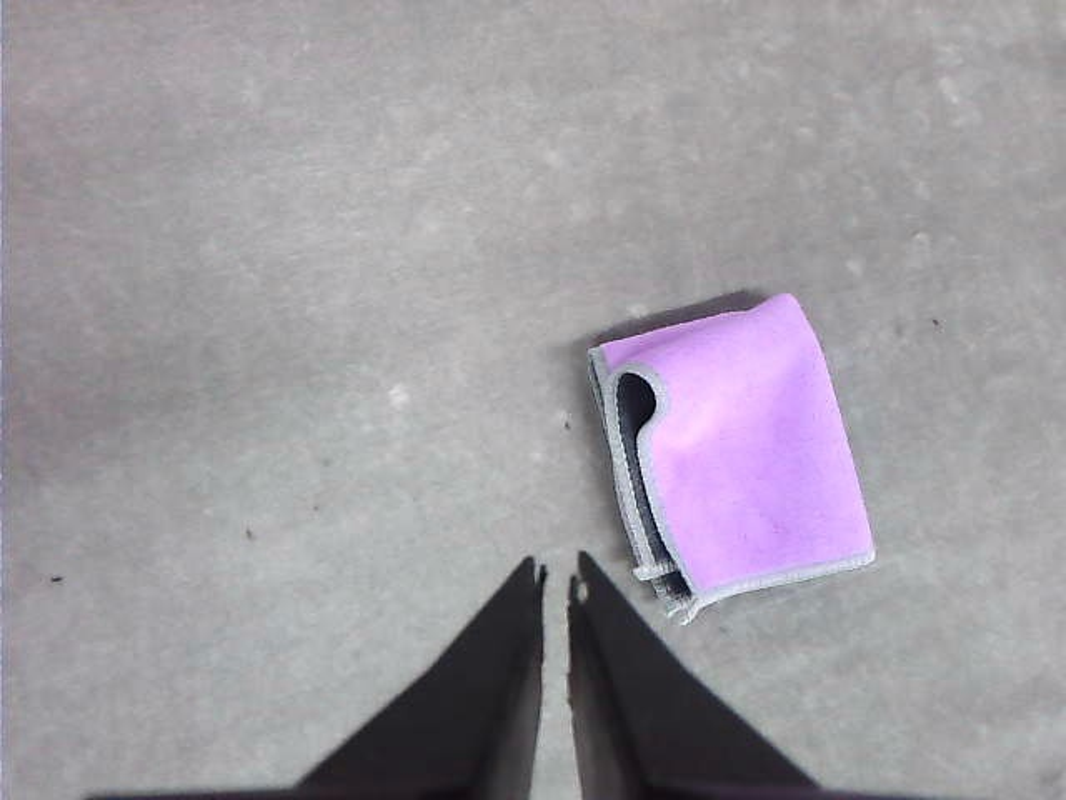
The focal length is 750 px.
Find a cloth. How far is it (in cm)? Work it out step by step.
Position in the image: (727, 440)
Edge pixels: (690, 323), (763, 588)
Size in pixels = sqrt((763 - 690)^2 + (588 - 323)^2) = 275 px
Actual size ≈ 13.3 cm
Distance from the camera = focal length * actual size / size in pixels = 750 * 13.3 / 275 = 36.3 cm
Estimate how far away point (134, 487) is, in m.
0.318
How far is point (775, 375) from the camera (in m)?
0.374
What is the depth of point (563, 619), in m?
0.113
